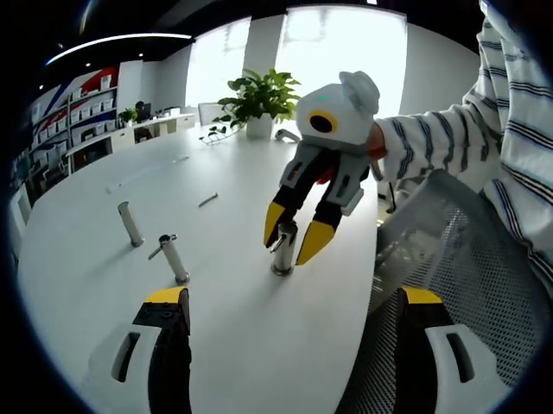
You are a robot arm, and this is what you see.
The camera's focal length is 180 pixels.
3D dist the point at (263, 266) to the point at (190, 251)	100 mm.
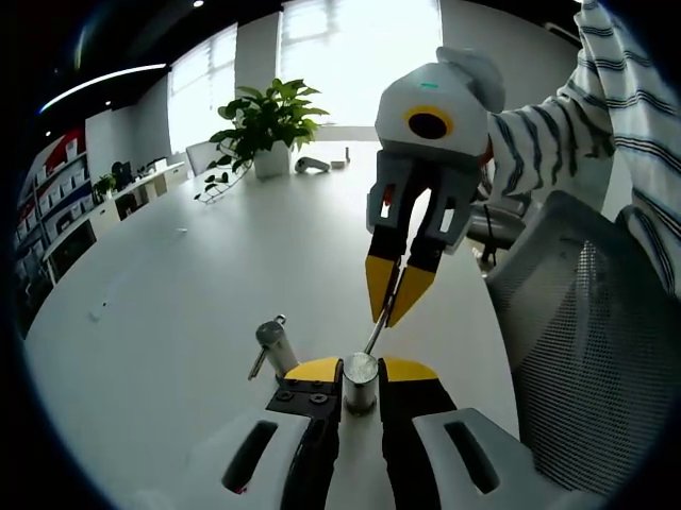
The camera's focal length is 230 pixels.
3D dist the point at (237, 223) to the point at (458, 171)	414 mm.
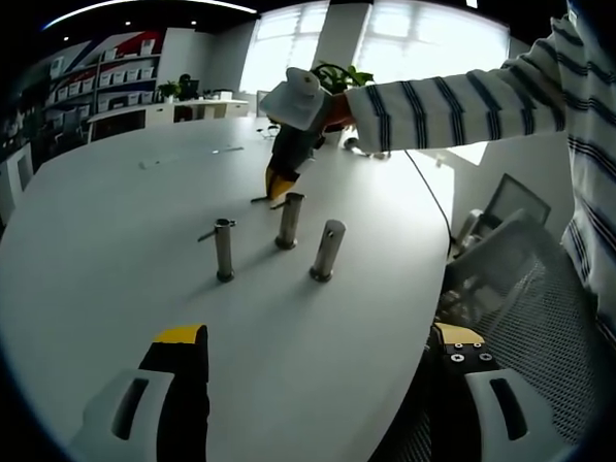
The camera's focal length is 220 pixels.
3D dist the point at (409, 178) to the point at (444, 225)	316 mm.
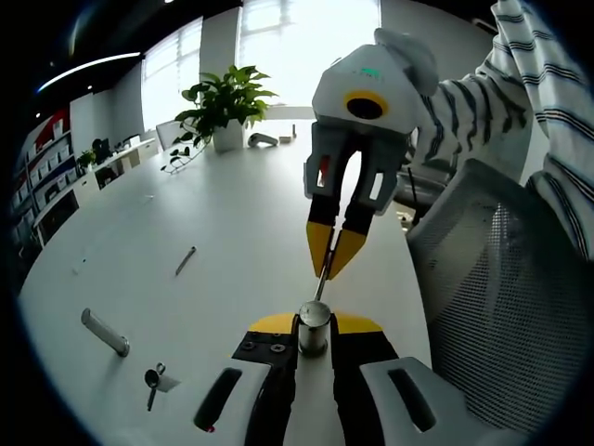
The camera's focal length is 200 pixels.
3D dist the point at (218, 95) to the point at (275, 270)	701 mm.
